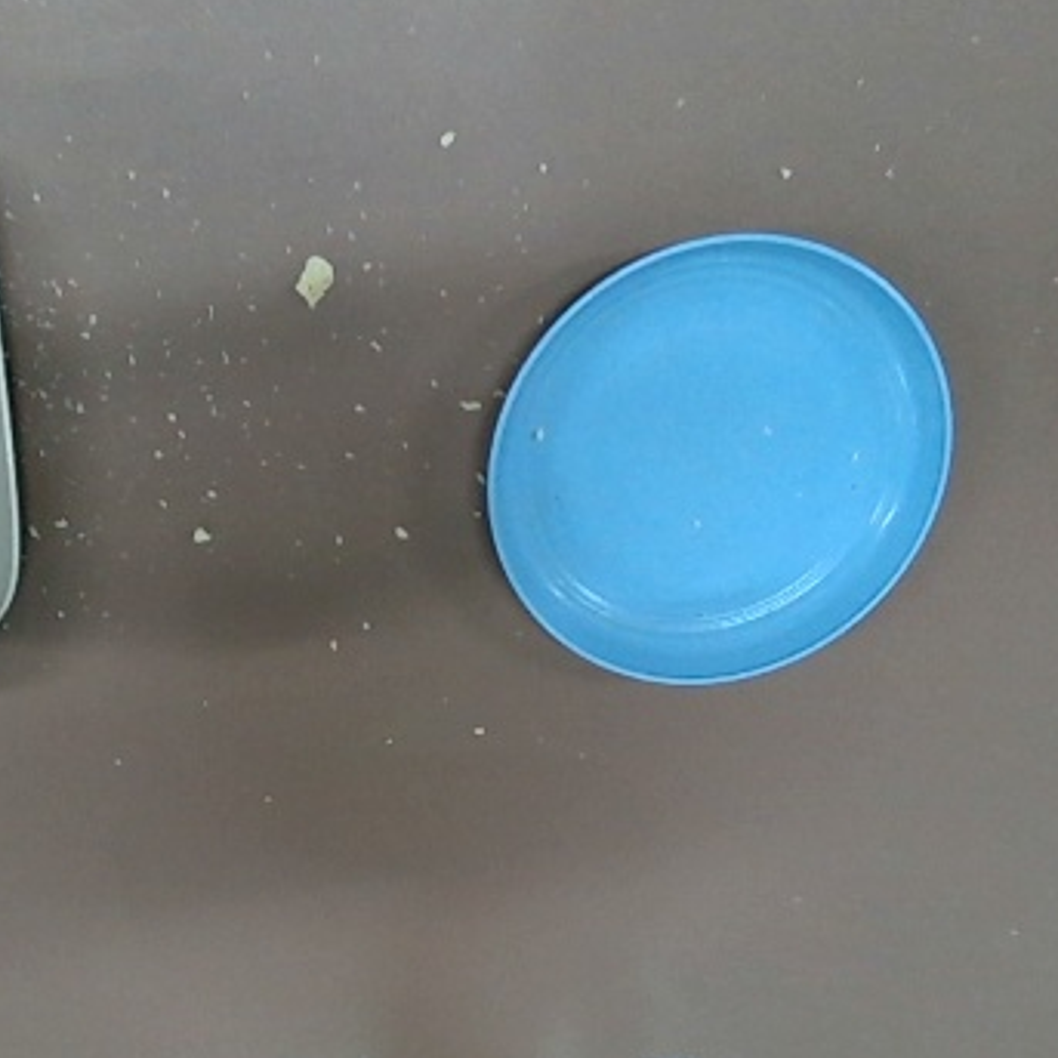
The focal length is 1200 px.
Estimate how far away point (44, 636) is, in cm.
55.1
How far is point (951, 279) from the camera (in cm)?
49.4
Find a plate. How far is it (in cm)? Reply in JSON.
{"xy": [723, 439], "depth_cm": 51.7}
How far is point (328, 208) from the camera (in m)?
0.47
